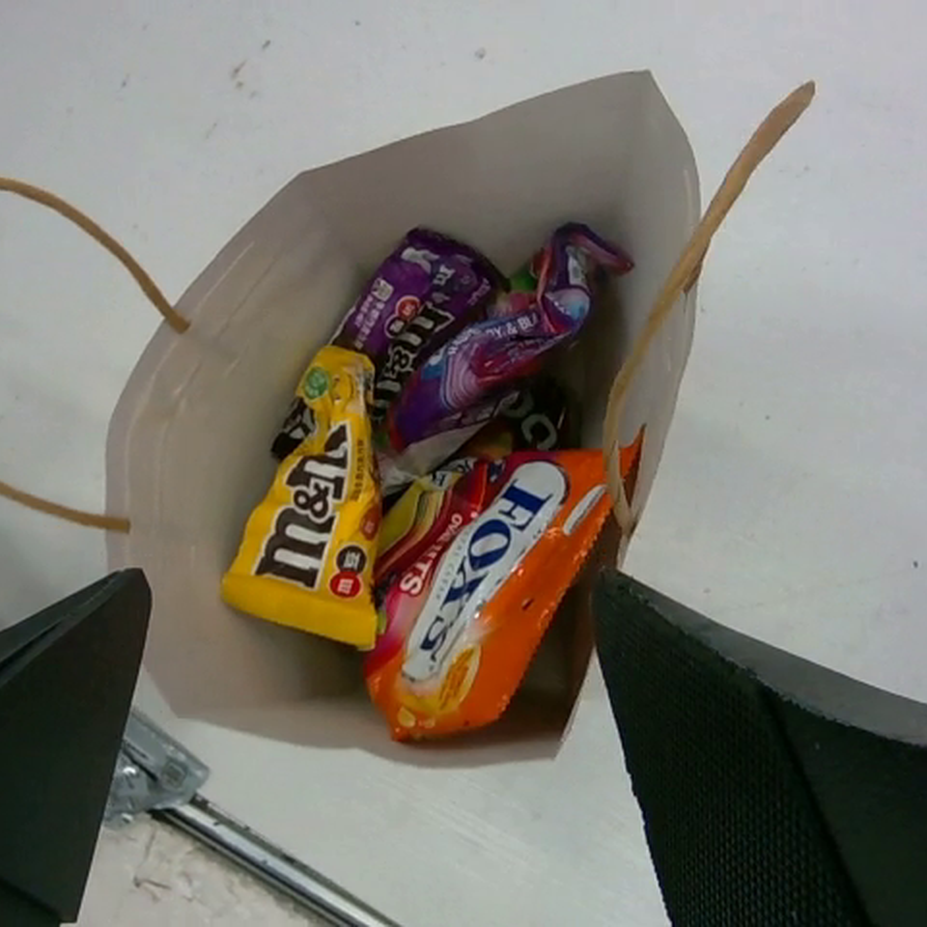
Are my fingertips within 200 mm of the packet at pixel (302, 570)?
yes
